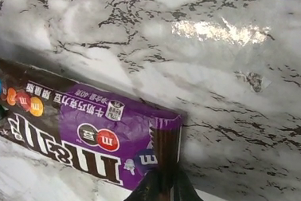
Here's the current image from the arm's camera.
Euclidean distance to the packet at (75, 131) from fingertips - 47 millimeters
